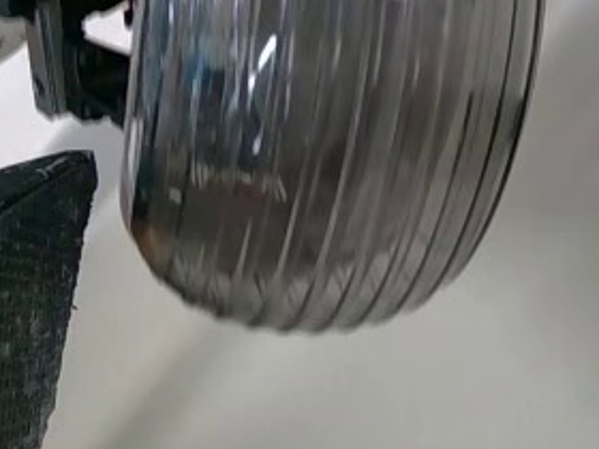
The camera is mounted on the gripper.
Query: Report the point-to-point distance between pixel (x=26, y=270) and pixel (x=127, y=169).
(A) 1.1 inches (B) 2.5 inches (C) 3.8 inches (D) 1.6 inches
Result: A
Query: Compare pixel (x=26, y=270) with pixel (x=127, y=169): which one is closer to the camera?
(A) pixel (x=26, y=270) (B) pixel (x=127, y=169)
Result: A
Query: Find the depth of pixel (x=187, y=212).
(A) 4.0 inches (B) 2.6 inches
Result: A
